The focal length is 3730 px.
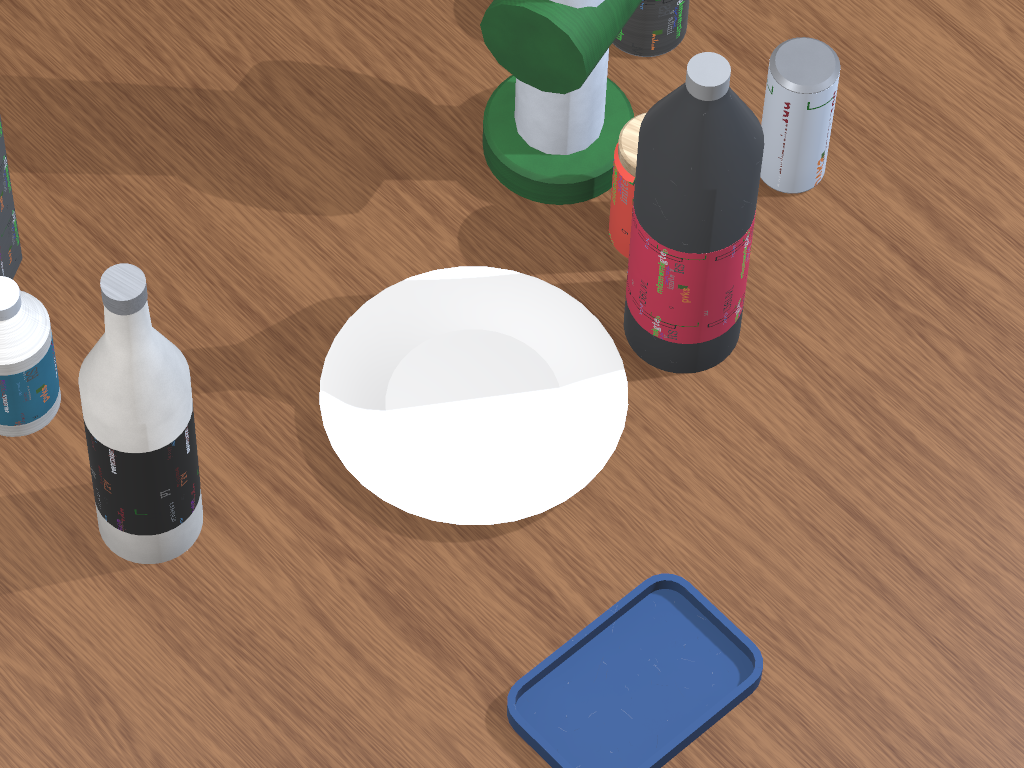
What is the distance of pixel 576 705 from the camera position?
8.595 ft

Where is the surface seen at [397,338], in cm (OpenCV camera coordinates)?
(-8.5, -3.4, 278.0)

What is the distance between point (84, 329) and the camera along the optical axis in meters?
2.789

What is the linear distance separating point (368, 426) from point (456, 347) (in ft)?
0.323

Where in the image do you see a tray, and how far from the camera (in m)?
[636, 681], 2.631 m

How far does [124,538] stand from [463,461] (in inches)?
10.11

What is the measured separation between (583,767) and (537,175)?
1.606 ft

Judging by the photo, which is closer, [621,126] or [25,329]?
[25,329]

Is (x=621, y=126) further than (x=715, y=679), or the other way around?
(x=621, y=126)

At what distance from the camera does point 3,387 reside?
2680 mm

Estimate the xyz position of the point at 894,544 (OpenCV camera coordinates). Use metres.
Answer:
(0.277, 0.116, 2.701)

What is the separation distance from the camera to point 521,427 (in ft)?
9.004

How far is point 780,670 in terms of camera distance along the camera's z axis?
8.668 feet

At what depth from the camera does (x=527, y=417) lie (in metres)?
2.749

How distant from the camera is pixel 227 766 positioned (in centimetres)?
259.1

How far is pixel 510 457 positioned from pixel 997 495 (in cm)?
35.7

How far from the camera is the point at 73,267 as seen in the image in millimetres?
2819
